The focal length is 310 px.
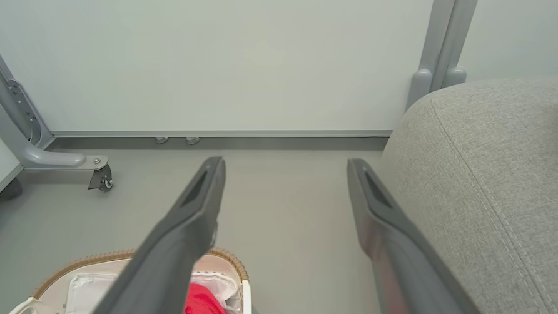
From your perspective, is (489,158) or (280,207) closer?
(489,158)

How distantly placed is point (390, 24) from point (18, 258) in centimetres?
88.0

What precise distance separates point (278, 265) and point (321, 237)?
0.328ft

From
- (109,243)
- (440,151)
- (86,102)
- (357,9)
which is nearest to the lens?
(440,151)

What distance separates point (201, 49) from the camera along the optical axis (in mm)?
634

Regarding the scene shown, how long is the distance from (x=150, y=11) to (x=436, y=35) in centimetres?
56.5

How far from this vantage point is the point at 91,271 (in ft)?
1.452

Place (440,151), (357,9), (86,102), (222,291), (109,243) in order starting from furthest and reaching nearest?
(86,102)
(109,243)
(357,9)
(222,291)
(440,151)

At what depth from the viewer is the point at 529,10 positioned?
54.1 centimetres

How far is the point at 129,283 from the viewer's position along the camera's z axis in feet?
0.216

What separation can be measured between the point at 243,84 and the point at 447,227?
51.6 centimetres

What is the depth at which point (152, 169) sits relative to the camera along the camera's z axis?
2.598 ft

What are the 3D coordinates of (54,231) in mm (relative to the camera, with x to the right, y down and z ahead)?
(-490, 162, 664)

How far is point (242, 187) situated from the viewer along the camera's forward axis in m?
0.727

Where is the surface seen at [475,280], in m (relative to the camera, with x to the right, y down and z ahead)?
(0.148, 0.093, 0.235)

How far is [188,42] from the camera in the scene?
627 millimetres

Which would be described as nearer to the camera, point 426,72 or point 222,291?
point 222,291

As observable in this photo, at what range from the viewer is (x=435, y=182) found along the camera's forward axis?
30.9 centimetres

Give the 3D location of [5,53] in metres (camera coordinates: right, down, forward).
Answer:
(-0.631, -0.238, 0.669)

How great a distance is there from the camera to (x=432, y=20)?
569mm

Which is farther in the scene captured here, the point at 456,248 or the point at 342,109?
the point at 342,109

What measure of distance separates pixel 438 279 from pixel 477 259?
0.217 metres

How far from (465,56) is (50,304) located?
0.819m
